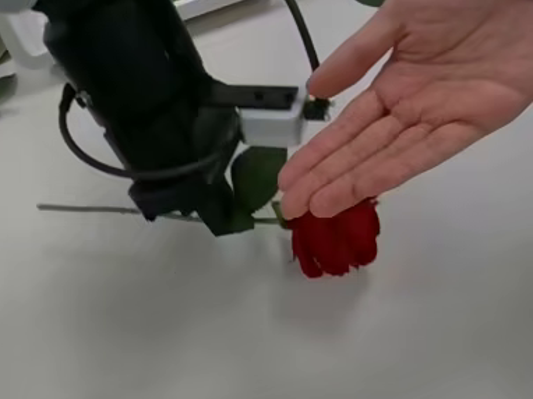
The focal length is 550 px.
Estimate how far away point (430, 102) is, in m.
0.30
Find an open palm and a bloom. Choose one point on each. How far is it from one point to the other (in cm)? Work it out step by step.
Open palm: pixel (423, 108), depth ≈ 30.8 cm
Bloom: pixel (335, 239), depth ≈ 42.5 cm
Offset across the image ≈ 6.9 cm
Depth offset = 42.5 − 30.8 = 11.7 cm
Distance = √(offset across the image² + depth offset²) = √(6.9² + 11.7²) = 13.6 cm
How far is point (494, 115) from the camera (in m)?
0.29
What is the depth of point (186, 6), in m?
0.67
